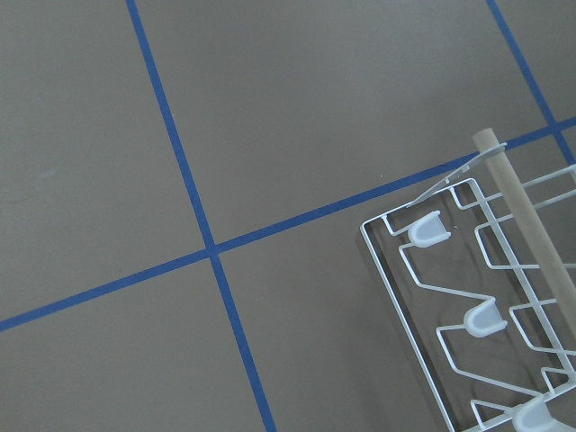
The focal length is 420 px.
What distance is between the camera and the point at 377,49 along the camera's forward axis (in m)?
0.483

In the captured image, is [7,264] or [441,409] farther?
[7,264]

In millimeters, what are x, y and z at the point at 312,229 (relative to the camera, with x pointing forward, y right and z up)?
(447, 26, -13)

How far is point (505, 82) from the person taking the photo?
0.475 m

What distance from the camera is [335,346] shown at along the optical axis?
426 millimetres

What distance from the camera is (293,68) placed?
1.573ft

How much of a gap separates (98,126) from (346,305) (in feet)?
1.109

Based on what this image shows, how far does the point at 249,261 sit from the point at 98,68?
285mm

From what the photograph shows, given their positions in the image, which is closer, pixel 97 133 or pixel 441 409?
pixel 441 409

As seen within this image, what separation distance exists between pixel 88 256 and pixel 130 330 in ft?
0.300

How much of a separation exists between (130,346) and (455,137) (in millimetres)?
414

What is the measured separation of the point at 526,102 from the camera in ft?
1.544

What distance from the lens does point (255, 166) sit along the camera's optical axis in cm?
46.0

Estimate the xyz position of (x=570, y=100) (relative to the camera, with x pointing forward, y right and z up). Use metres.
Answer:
(0.471, 0.319, 0.133)

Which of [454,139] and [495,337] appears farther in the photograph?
[454,139]

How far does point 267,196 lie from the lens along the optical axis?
1.489 feet

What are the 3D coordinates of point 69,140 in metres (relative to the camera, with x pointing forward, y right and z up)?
(0.468, -0.245, 0.086)

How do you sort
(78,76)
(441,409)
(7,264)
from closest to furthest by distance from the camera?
1. (441,409)
2. (7,264)
3. (78,76)

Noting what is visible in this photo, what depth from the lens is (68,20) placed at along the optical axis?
1.618 feet

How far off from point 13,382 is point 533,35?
0.684 meters

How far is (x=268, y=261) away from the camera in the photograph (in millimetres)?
442

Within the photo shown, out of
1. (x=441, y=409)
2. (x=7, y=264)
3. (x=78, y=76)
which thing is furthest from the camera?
(x=78, y=76)

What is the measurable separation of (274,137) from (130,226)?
184 mm
